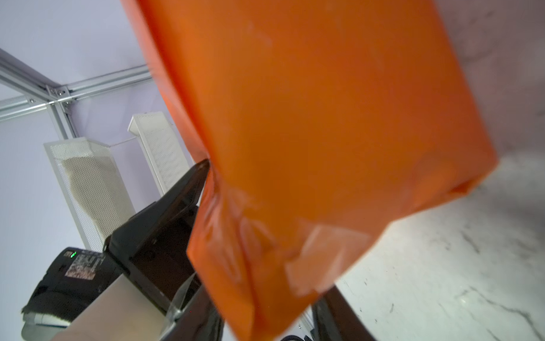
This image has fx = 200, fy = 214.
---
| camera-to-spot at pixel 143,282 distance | 14.0 cm. |
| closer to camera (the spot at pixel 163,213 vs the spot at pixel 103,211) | The spot at pixel 163,213. |
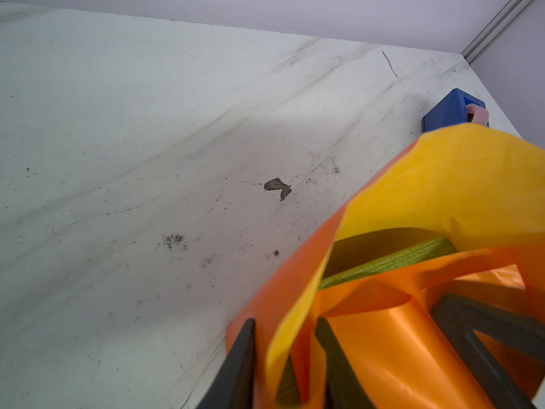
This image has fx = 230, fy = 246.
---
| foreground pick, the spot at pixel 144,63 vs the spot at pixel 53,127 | The spot at pixel 53,127. |
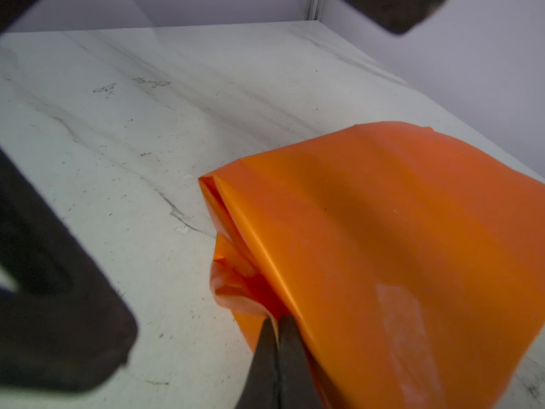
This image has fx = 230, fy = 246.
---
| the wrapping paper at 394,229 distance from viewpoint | 11.6 cm. |
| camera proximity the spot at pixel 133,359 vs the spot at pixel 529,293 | The spot at pixel 529,293. |
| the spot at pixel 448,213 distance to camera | 12.9 cm. |
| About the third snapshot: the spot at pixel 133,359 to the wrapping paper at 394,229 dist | 16.5 cm. |
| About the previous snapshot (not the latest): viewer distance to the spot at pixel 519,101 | 49.4 cm. |
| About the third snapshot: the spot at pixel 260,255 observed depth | 9.2 cm. |
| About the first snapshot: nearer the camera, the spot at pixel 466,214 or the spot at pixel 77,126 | The spot at pixel 466,214. |
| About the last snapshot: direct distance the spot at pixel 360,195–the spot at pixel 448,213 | 5.3 cm. |
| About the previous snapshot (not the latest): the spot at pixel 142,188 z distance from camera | 23.7 cm. |
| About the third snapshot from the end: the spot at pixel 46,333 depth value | 17.1 cm. |
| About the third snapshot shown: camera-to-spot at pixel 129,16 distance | 40.8 cm. |
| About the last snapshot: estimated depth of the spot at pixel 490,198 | 14.2 cm. |
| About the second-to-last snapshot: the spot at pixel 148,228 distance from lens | 22.3 cm. |
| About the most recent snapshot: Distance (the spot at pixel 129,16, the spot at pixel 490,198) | 56.8 cm. |
